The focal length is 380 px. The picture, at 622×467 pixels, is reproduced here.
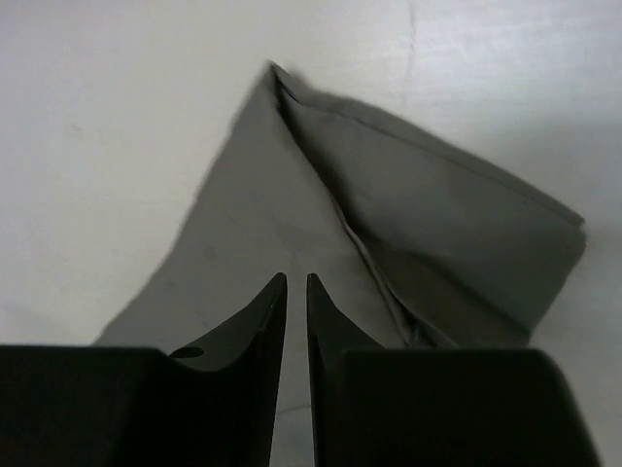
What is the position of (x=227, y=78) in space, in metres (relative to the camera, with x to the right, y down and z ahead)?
(-0.050, -0.097, 0.228)

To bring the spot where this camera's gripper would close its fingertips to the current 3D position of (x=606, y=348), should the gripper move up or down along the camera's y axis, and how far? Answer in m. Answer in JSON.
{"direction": "down", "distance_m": 0.033}

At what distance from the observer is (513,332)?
0.178 metres

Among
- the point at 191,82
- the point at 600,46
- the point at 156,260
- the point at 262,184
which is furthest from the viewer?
the point at 156,260

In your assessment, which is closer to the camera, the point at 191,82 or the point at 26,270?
the point at 191,82

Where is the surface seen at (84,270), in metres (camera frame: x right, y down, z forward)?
(-0.230, 0.032, 0.382)

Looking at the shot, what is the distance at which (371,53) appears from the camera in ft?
0.602

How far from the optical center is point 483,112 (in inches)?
6.59

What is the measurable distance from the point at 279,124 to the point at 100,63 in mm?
185

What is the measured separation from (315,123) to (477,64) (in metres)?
0.075

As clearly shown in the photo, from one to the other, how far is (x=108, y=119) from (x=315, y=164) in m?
0.203

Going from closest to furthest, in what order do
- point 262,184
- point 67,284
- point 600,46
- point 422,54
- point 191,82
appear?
point 600,46 < point 422,54 < point 262,184 < point 191,82 < point 67,284

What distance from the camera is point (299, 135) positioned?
0.187 metres

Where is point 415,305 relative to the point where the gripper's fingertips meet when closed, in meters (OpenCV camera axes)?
(0.057, 0.015, 0.034)

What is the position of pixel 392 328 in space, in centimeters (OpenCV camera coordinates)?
(4.2, 4.7, 19.9)

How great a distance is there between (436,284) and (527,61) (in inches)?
3.99

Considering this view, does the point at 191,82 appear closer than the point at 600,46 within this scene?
No

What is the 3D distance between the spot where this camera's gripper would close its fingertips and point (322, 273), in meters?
0.054

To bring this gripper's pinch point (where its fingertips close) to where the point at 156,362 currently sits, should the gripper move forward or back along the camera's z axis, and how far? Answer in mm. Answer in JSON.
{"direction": "back", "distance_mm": 110}

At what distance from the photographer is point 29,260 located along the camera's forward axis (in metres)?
0.438

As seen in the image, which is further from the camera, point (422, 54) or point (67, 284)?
point (67, 284)

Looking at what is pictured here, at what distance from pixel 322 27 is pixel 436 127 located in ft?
0.254

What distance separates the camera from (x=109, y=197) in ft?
1.066

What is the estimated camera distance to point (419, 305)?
183 mm

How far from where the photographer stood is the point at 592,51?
0.471 ft

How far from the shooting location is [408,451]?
0.029 meters

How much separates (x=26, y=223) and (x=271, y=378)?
0.436m
